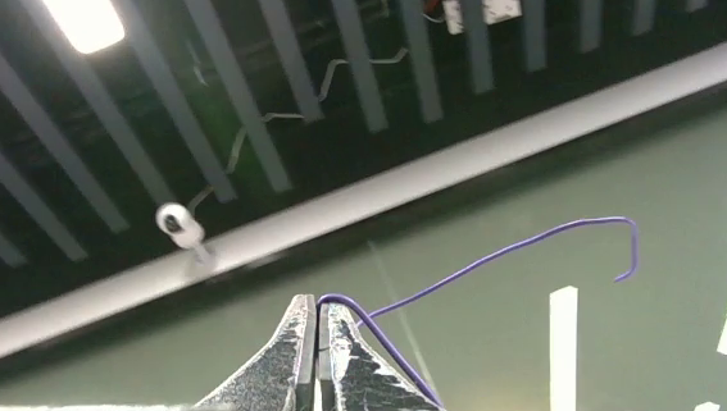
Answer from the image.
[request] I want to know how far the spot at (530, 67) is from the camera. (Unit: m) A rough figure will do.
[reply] 1.54
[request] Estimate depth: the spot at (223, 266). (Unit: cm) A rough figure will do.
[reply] 149
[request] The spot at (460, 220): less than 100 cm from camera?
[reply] No.
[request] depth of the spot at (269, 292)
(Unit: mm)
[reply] 1502
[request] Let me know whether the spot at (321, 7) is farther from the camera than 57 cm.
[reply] Yes.
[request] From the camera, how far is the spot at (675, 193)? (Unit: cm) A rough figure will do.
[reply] 138
